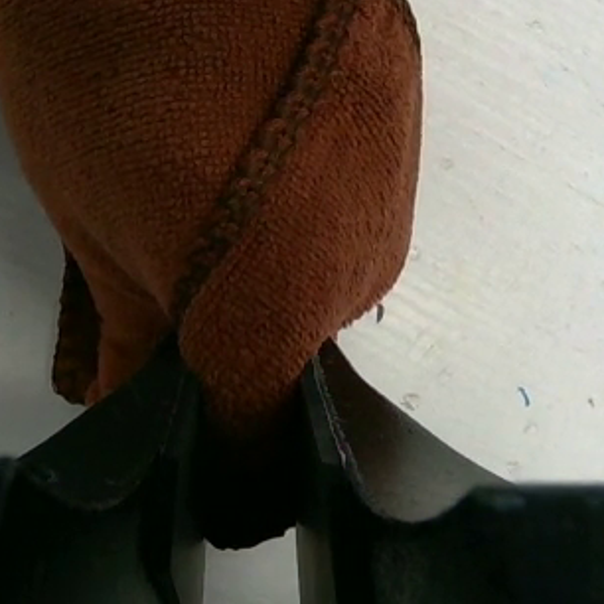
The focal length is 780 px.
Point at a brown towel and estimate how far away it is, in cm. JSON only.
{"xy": [188, 0], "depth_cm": 11.3}
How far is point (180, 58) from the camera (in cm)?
11.3
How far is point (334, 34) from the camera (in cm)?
11.4
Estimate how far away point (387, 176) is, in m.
0.121
